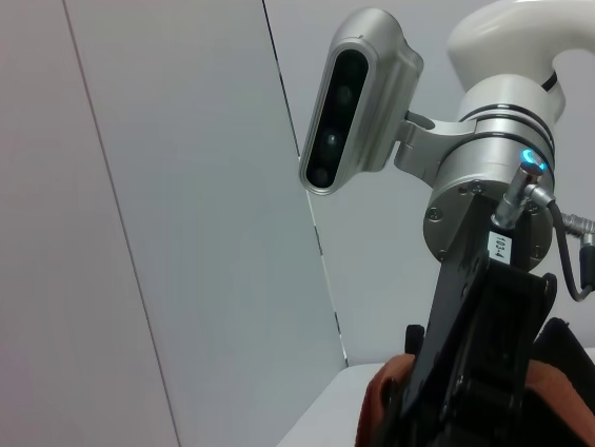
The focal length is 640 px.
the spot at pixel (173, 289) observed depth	63.1 cm
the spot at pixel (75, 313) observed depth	51.2 cm
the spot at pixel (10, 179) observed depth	47.3 cm
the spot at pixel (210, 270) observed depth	69.2 cm
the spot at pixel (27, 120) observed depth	49.6 cm
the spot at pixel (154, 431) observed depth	57.8 cm
